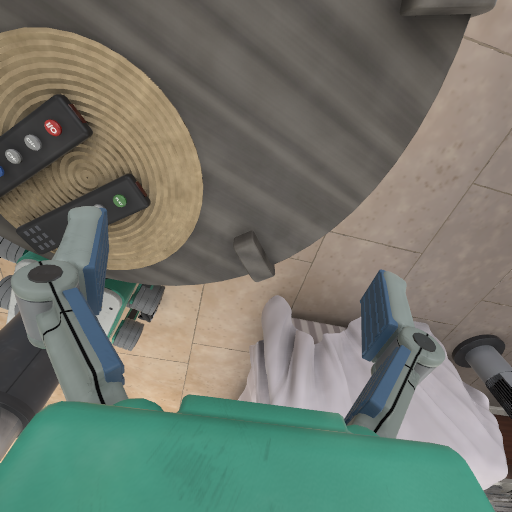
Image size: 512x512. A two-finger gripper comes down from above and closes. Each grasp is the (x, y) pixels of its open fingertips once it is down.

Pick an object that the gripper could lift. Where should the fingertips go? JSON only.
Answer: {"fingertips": [[238, 263], [271, 249]]}

